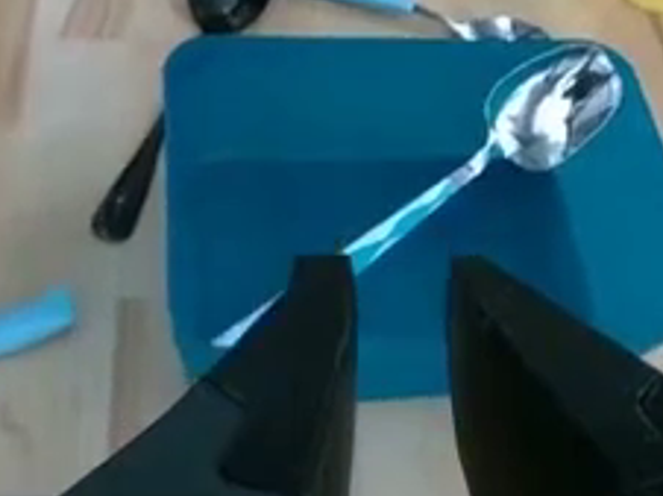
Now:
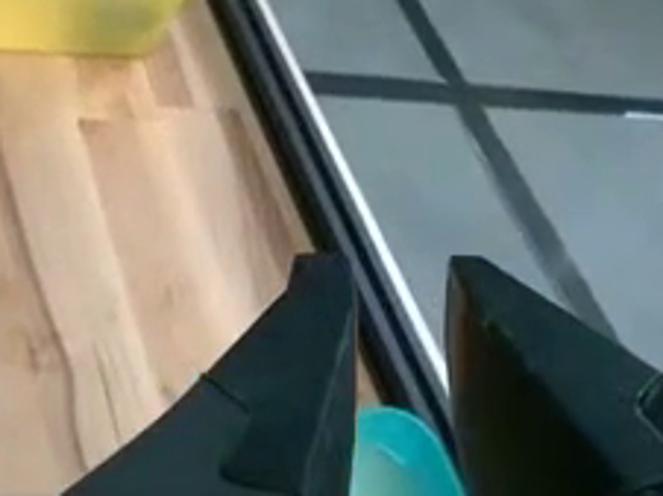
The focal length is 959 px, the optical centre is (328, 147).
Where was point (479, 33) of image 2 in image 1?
out of view
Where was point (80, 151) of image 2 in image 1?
out of view
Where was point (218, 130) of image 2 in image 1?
out of view
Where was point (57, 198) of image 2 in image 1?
out of view
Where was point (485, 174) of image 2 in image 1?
out of view
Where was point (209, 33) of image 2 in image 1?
out of view
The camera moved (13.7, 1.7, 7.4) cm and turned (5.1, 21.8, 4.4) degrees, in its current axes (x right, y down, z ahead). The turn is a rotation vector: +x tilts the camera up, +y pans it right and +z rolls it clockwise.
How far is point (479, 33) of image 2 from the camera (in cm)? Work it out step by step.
Match in image 1: out of view, so can't triangulate
Estimated depth ≈ 236.9 cm
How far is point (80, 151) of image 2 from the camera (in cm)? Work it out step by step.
Match in image 1: out of view, so can't triangulate
Estimated depth ≈ 44.2 cm
